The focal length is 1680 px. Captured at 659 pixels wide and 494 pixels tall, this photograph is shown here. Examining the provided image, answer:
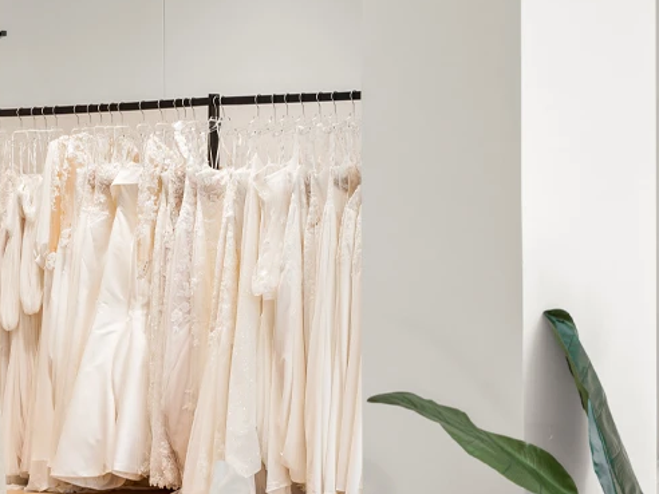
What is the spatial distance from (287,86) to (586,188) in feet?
18.1

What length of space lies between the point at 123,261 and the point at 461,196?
5633 millimetres

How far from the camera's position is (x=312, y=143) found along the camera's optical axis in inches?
308

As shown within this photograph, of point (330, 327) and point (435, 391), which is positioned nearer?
point (435, 391)

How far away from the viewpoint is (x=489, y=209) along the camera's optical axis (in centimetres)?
270

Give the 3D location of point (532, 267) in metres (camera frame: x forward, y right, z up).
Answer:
(2.67, 0.32, -0.03)

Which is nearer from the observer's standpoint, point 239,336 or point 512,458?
point 512,458

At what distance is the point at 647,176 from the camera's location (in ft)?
9.66

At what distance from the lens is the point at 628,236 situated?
2.89 meters

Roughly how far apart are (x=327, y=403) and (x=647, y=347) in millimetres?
4413

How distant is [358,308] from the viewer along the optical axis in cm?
745

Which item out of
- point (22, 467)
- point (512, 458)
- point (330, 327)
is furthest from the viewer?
point (22, 467)

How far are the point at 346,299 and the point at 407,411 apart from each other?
14.7ft

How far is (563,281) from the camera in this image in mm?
2735

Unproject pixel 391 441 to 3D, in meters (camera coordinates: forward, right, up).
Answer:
(2.80, 0.10, -0.33)

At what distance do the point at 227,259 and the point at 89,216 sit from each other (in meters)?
0.98

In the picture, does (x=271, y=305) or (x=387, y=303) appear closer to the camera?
(x=387, y=303)

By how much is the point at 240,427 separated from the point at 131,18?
249cm

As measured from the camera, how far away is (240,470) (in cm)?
744

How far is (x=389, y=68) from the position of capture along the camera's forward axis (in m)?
2.84

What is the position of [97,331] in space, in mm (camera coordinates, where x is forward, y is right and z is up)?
(8177, -1134, -413)

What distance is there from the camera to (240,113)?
8.28 metres

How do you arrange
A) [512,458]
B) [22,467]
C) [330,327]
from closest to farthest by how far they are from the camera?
[512,458] < [330,327] < [22,467]
